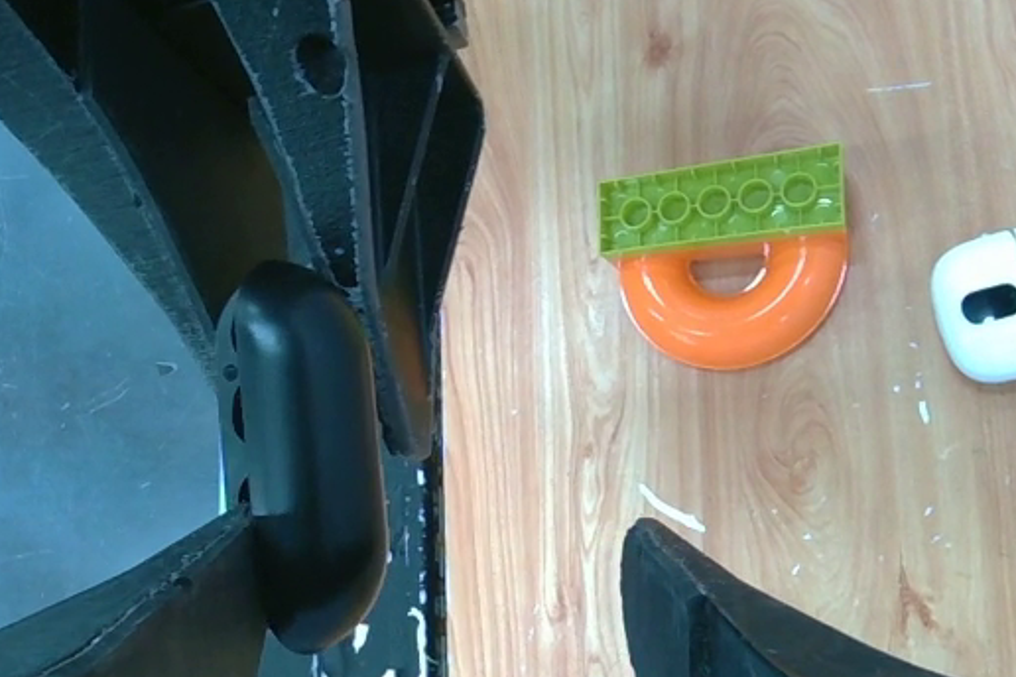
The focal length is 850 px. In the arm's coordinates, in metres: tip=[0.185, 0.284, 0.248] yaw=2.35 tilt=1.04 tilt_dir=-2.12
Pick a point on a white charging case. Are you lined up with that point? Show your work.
White charging case: pixel (1011, 311)
Where the gripper would land if lowered vertically: (682, 522)
Error right in the picture: about 0.123 m
Error up in the picture: about 0.074 m
Picture right, in the arm's axes = (cos(yaw), sin(yaw)) = (cos(2.35), sin(2.35)) = (-0.703, 0.711)
Picture up, in the arm's axes = (-sin(yaw), cos(yaw)) = (-0.711, -0.703)
Move = error right * picture right + error up * picture up = 0.123 * (-0.703, 0.711) + 0.074 * (-0.711, -0.703) = (-0.139, 0.035) m
Target = tip + move = (0.185, 0.284) + (-0.139, 0.035) = (0.046, 0.319) m
Distance to move = sqrt((-0.139)^2 + 0.035^2) = 0.143 m
Lined up (within 0.02 m)? 0.143 >= 0.02, so no
